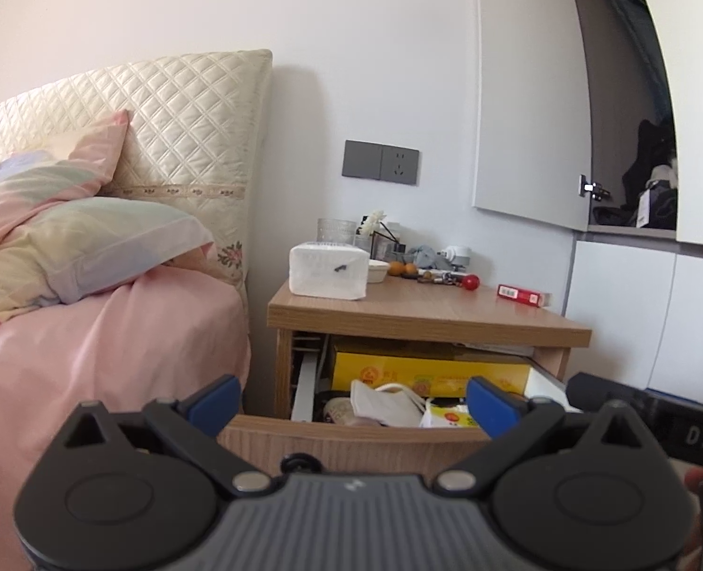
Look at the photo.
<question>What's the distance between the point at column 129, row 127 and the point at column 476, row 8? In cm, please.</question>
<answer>Roughly 92.6cm in a straight line.</answer>
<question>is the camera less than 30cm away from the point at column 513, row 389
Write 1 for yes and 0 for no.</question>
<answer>0</answer>
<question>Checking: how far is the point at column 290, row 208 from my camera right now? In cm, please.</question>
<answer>It's roughly 76.7cm from the lens.</answer>
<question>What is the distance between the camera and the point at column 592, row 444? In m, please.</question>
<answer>Roughly 0.060m from the viewpoint.</answer>
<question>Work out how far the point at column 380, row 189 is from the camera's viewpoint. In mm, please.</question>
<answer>Approximately 773mm.</answer>
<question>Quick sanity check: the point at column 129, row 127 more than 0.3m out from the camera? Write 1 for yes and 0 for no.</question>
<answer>1</answer>
